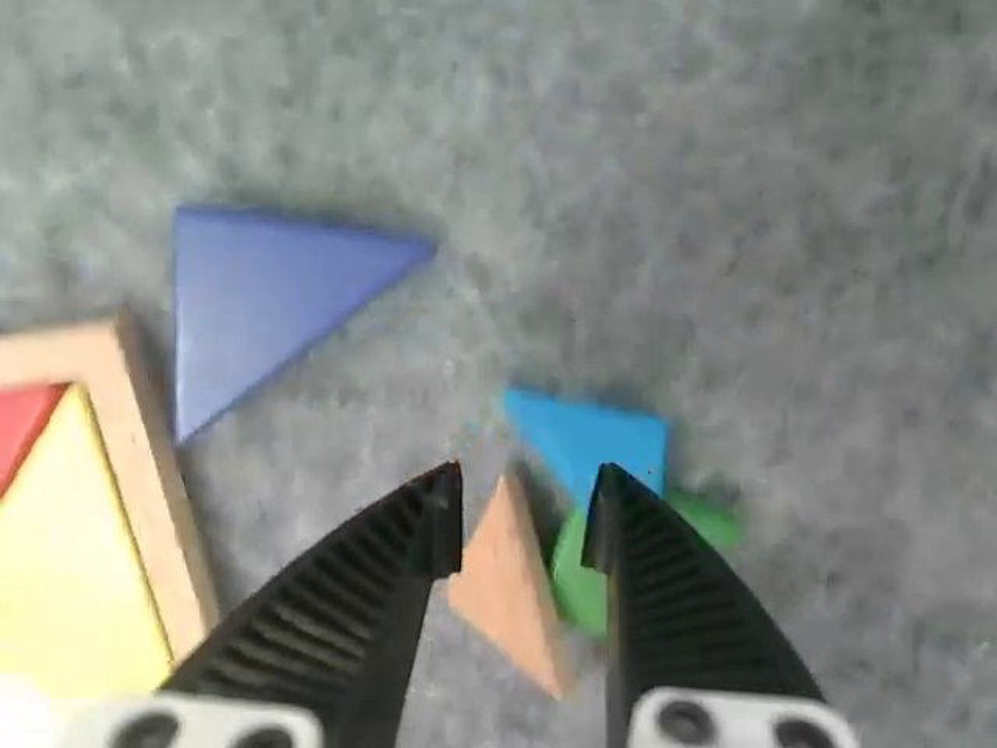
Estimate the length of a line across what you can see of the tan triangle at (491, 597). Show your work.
Actual size ≈ 2.3 cm
Opposite edges: (451, 608), (549, 582)
Size in the image = √((549 − 451)² + (608 − 582)²) = 101 px
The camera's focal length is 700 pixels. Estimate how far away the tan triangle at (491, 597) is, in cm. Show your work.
Depth = focal length × actual size / size in the image = 700 × 2.3 / 101 = 15.9 cm
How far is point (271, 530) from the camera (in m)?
0.157
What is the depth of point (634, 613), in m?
0.091
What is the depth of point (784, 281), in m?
0.144
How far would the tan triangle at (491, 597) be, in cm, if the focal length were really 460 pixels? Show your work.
Depth = focal length × actual size / size in the image = 460 × 2.3 / 101 = 10.5 cm
